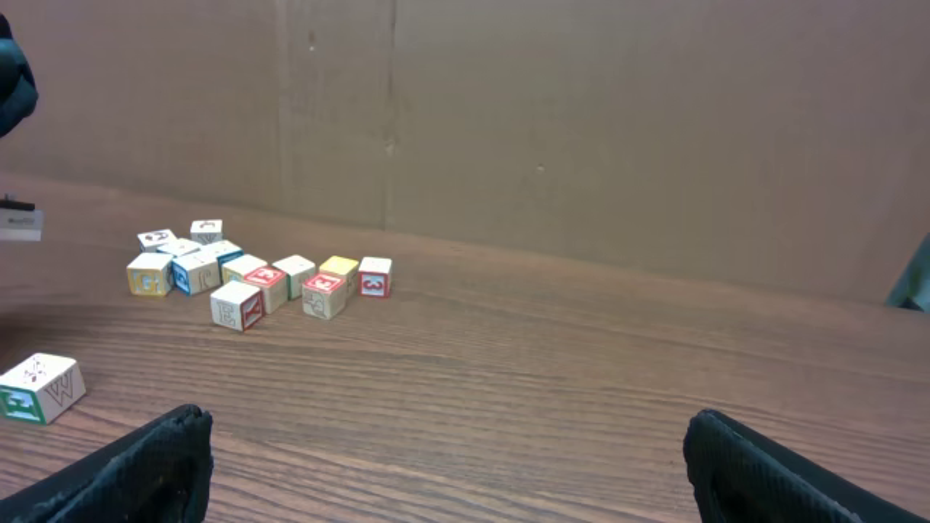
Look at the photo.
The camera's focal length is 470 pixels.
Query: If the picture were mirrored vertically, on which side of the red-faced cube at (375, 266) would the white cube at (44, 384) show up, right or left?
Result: Left
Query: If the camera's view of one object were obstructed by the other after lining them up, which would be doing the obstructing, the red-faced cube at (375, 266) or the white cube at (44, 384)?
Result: The white cube
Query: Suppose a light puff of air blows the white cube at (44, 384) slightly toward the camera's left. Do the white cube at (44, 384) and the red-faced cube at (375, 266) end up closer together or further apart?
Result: Further apart
